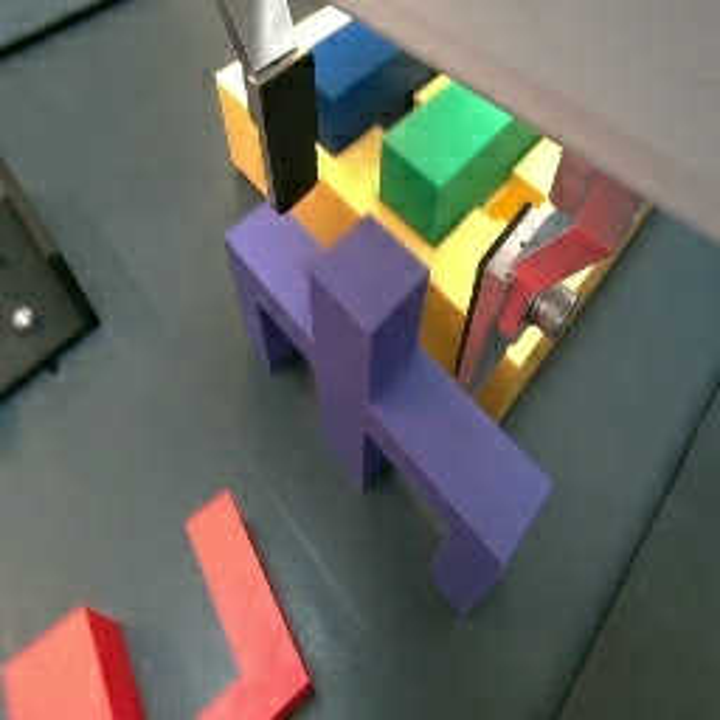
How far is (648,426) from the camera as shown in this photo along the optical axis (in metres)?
0.24

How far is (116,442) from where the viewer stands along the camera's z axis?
0.762 feet

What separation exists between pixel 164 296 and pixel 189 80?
0.18 meters

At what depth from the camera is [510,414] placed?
0.24 m

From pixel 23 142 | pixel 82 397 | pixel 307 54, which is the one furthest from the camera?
pixel 23 142

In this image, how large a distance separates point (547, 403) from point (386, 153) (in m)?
0.13

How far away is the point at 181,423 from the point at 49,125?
247 millimetres

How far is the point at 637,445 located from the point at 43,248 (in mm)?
320

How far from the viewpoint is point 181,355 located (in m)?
0.26

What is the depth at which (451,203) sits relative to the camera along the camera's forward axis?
211 mm

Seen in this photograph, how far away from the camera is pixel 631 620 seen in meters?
0.18

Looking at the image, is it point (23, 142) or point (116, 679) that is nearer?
point (116, 679)

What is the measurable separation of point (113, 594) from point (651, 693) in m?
0.22

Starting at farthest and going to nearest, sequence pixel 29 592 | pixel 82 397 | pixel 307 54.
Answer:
pixel 82 397 → pixel 29 592 → pixel 307 54

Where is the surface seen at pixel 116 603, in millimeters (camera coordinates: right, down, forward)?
(-108, 84, 199)

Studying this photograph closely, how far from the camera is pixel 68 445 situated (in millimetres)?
231

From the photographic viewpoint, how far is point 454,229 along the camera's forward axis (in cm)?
22.7

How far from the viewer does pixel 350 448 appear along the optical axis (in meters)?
0.20

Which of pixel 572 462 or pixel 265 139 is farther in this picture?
pixel 572 462

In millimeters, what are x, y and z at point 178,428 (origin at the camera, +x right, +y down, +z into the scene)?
(-93, 28, 236)

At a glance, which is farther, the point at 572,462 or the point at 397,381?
the point at 572,462

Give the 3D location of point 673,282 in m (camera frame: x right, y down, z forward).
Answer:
(0.207, -0.037, 0.280)

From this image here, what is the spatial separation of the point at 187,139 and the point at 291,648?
0.955 ft
